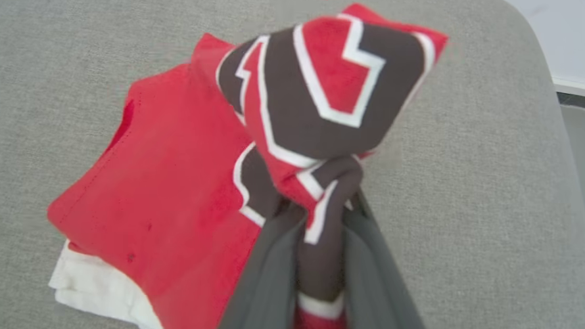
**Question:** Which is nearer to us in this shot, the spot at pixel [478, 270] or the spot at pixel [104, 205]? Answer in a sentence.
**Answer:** In the comparison between the spot at pixel [478, 270] and the spot at pixel [104, 205], the closer to the camera is the spot at pixel [104, 205].

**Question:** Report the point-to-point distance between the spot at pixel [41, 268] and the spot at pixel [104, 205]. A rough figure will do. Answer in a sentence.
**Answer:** Measured in 3D, the distance from the spot at pixel [41, 268] to the spot at pixel [104, 205] is 70 millimetres.

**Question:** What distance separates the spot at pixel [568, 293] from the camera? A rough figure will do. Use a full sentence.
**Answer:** The distance from the camera to the spot at pixel [568, 293] comes out to 213 millimetres.

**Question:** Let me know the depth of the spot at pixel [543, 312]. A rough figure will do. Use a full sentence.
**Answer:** The distance from the camera to the spot at pixel [543, 312] comes out to 208 millimetres.

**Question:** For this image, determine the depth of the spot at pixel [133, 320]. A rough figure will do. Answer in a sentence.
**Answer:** The range from the camera to the spot at pixel [133, 320] is 195 millimetres.

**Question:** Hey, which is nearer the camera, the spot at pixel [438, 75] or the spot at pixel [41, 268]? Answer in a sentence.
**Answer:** Of the spot at pixel [438, 75] and the spot at pixel [41, 268], the one in front from the camera's view is the spot at pixel [41, 268].

